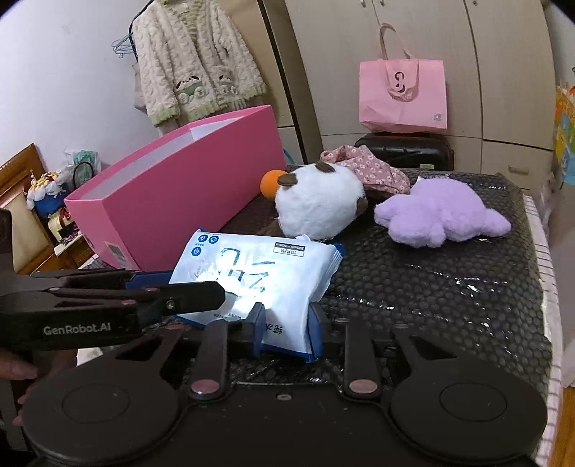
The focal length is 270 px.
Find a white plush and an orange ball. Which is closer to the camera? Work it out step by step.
White plush: pixel (316, 208), depth ≈ 22.3 cm
Orange ball: pixel (268, 185), depth ≈ 31.5 cm
Comparison: 22.3 < 31.5
Closer to the camera: white plush
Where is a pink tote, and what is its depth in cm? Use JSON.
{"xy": [402, 95], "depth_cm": 72.3}
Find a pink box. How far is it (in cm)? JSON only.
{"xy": [138, 213], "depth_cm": 22.2}
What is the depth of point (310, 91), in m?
1.005
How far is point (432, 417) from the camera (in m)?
0.040
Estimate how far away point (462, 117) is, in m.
0.740
